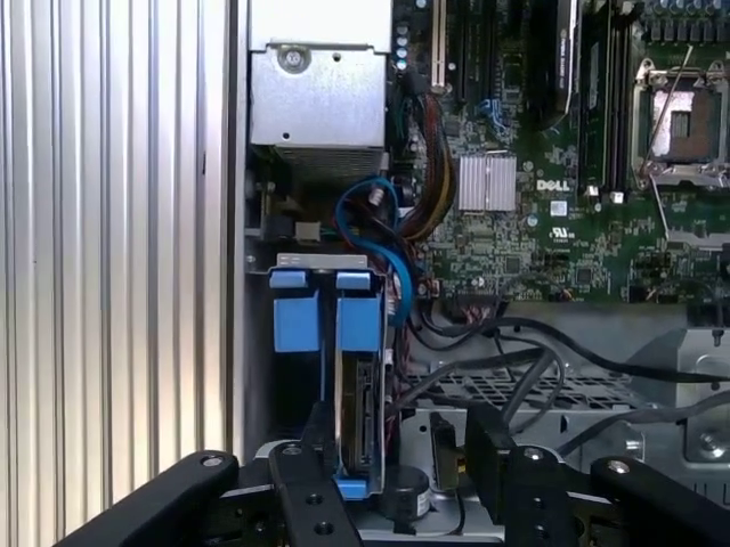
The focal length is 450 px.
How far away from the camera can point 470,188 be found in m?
0.347

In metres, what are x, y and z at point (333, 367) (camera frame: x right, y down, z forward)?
(-0.018, 0.050, 0.252)

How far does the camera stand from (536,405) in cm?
28.7

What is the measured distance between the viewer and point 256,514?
0.325 ft

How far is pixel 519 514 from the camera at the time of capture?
0.281ft

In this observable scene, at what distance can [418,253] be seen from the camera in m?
0.346

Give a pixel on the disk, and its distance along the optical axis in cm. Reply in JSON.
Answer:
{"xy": [362, 425], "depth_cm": 22.8}

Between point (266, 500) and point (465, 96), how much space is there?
32.2 centimetres

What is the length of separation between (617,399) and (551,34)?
246mm

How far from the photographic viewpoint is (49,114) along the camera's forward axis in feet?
1.207

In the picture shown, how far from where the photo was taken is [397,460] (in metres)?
0.281

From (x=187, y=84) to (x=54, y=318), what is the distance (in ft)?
0.745

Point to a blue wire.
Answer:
[396, 260]

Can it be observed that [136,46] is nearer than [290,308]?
No

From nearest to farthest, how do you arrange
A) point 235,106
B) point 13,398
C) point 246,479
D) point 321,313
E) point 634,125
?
point 246,479, point 235,106, point 321,313, point 634,125, point 13,398

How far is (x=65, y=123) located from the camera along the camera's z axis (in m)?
0.368

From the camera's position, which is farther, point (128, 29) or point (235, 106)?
point (128, 29)

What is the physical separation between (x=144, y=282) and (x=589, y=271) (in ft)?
1.197

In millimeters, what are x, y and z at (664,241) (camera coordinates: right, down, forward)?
(238, -30, 356)
